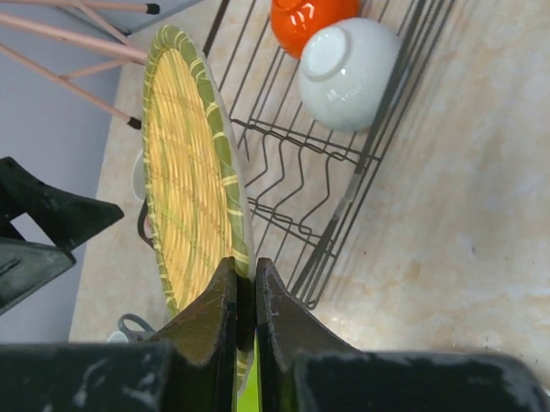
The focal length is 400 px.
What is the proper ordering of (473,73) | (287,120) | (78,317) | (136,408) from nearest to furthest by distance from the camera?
(136,408), (473,73), (287,120), (78,317)

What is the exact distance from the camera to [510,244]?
340 mm

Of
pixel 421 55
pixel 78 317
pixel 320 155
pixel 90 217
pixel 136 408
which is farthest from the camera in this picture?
pixel 78 317

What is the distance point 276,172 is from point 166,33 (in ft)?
1.152

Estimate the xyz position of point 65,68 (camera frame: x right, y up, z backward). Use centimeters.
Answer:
(-43.7, 28.7, -80.9)

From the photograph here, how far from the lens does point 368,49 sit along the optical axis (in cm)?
37.4

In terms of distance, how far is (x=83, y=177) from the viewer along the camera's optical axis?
2.784 ft

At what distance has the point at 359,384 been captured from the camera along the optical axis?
0.032 m

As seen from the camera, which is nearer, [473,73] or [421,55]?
[473,73]

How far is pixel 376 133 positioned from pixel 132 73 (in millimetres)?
614

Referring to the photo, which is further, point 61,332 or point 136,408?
point 61,332

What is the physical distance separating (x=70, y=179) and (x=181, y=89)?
75.4cm

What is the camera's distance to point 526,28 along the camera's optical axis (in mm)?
365

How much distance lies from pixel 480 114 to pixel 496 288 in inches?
6.29

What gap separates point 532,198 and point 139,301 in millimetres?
571

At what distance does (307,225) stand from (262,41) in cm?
29.4

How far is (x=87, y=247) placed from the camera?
0.803 metres

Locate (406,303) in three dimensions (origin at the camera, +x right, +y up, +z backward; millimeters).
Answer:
(126, -94, -385)

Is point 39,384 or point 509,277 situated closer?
point 39,384

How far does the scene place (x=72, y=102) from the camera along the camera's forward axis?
0.823 meters

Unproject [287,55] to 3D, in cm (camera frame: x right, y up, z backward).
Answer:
(1.7, 20.6, -54.5)

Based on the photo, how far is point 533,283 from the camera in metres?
0.325

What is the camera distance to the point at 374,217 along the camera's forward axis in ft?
1.387
